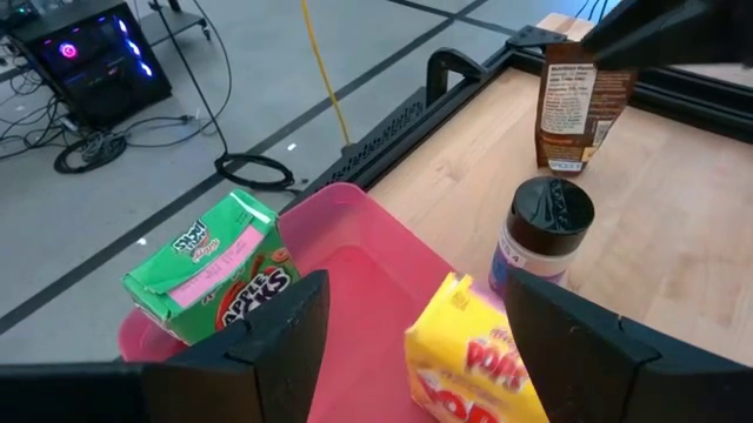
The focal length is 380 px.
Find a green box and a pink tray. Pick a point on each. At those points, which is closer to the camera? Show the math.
Green box: pixel (224, 268), depth ≈ 19.7 cm
Pink tray: pixel (344, 236), depth ≈ 33.2 cm
Depths: 19.7 < 33.2
Closer to the camera: green box
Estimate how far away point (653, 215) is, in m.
0.340
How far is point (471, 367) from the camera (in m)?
0.150
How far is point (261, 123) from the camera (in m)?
1.894
